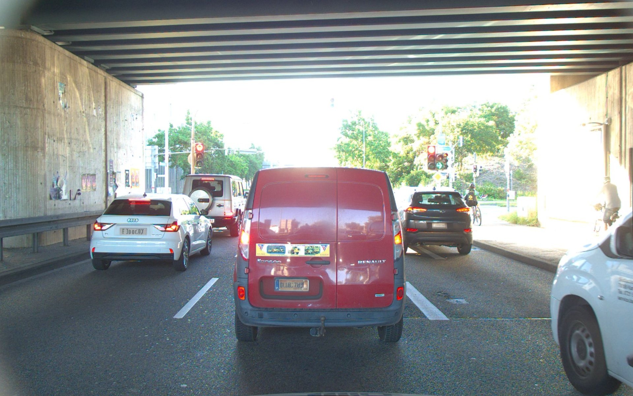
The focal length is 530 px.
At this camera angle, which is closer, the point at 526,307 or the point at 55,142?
the point at 526,307

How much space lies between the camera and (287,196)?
5148 mm

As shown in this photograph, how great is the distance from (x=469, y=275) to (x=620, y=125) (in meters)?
7.92

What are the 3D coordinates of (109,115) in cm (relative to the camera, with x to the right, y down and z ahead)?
(-660, -236, 1660)

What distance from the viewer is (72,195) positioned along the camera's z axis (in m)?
14.0

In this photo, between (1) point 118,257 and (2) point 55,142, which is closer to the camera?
(1) point 118,257

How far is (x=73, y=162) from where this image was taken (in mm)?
14009

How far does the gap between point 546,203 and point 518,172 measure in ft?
167

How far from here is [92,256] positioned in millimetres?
11811

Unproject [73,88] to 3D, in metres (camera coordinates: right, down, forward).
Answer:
(-6.57, -2.67, 14.09)

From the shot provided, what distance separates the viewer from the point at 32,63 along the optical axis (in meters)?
12.3

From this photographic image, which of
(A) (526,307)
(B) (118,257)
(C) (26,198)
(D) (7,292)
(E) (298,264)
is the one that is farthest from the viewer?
(C) (26,198)

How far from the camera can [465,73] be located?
1840cm

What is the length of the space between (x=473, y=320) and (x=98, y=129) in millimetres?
12814

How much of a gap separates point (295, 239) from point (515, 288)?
16.7ft

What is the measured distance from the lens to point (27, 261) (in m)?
10.1

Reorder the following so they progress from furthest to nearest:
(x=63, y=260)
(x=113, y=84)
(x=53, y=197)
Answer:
1. (x=113, y=84)
2. (x=53, y=197)
3. (x=63, y=260)

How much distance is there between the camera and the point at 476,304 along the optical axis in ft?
24.5

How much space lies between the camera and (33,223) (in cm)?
1030

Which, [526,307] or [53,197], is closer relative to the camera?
[526,307]

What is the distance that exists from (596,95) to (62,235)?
15.5m

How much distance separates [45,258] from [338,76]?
1160cm

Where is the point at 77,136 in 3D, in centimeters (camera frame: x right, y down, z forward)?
(-656, -150, 1430)
